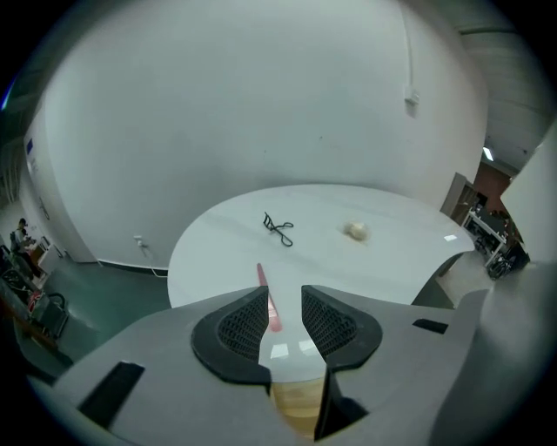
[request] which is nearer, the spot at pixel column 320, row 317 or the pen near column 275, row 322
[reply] The spot at pixel column 320, row 317
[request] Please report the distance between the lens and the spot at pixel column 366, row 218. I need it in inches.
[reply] Approximately 15.0 in
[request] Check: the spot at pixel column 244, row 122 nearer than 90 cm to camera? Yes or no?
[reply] Yes
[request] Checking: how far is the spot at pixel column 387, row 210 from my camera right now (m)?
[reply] Approximately 0.436 m
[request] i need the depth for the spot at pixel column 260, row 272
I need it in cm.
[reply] Approximately 21.8 cm
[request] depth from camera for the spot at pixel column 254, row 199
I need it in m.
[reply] Approximately 0.451 m
